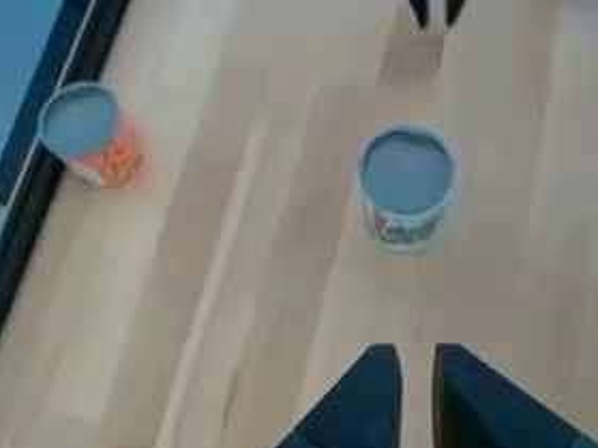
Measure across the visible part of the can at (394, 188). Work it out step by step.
Actual size ≈ 6.1 cm
Opposite edges: (361, 188), (451, 188)
Apparent size = 451 − 361 = 90 px
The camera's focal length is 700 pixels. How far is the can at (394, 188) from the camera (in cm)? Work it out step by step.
Distance = focal length × actual size ÷ apparent size = 700 × 6.1 ÷ 90 = 47.4 cm
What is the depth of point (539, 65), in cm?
58.8
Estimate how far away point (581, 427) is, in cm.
48.9
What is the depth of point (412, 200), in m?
0.471
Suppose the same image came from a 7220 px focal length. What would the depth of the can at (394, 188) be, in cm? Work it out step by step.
Distance = focal length × actual size ÷ apparent size = 7220 × 6.1 ÷ 90 = 489.4 cm
